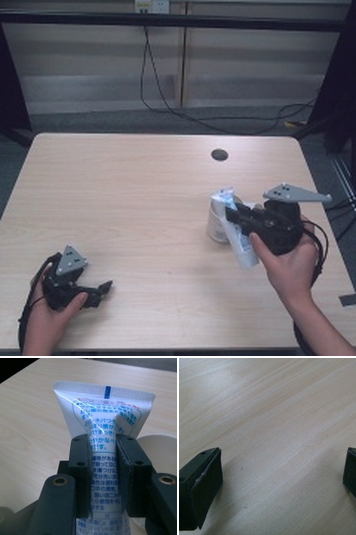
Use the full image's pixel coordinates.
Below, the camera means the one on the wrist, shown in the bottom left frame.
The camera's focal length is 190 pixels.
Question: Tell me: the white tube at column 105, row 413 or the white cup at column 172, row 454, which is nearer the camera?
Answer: The white tube

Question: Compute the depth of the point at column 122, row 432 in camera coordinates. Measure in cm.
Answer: 11.5 cm

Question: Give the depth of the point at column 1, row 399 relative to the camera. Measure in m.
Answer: 0.513 m

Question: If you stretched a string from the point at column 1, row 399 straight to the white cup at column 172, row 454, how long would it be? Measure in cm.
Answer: 46.6 cm

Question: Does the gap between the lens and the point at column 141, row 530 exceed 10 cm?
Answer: Yes

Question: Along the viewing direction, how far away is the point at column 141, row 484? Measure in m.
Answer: 0.077 m

